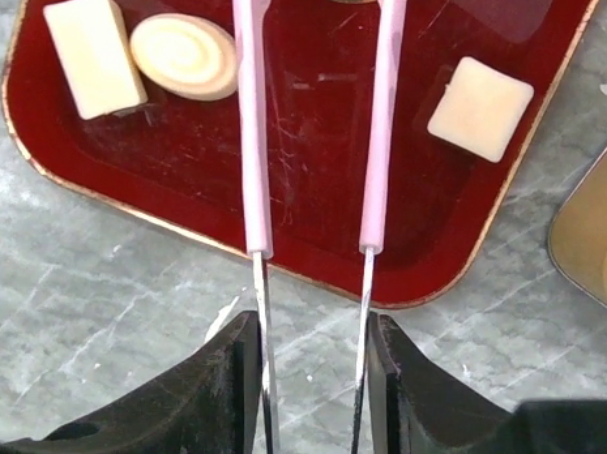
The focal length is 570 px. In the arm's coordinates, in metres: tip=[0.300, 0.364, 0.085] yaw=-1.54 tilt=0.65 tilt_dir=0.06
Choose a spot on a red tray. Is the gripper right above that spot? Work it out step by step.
Red tray: at (153, 158)
Spot straight below the gripper: (326, 273)
Error right in the image ≈ -0.064 m
Error up in the image ≈ 0.040 m
Image right, in the arm's axes = (cos(yaw), sin(yaw)) = (cos(-1.54), sin(-1.54)) = (0.031, -1.000)
Image up, in the arm's axes = (-sin(yaw), cos(yaw)) = (1.000, 0.031)
Move = error right · image right + error up · image up = -0.064 · (0.031, -1.000) + 0.040 · (1.000, 0.031) = (0.038, 0.065) m
Target = tip + move = (0.300, 0.364) + (0.038, 0.065) = (0.338, 0.429) m
Distance to move = √(0.038² + 0.065²) = 0.075 m
Lined up (within 0.02 m)? 0.075 ≥ 0.02, so no
